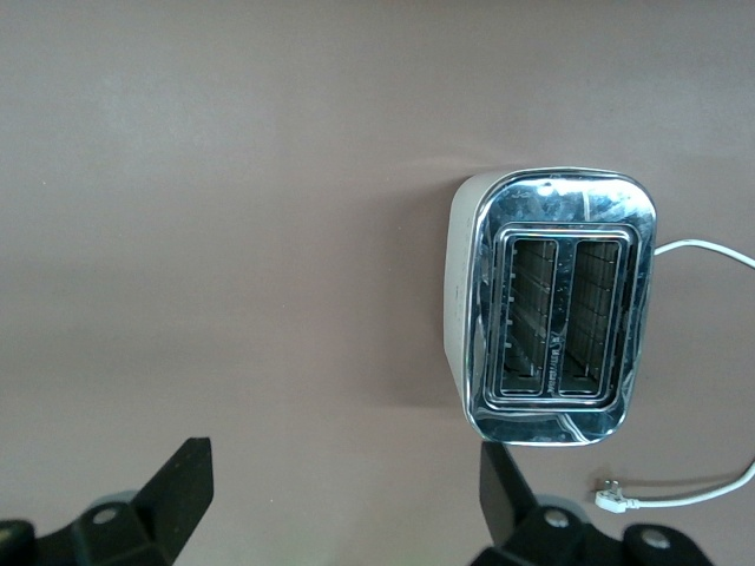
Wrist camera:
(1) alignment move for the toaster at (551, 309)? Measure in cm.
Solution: Right 15.8cm / up 1.3cm
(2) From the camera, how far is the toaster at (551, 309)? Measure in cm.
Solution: 38.7cm
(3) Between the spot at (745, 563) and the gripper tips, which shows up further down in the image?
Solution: The spot at (745, 563)
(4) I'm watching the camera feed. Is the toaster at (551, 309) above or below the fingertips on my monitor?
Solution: Above
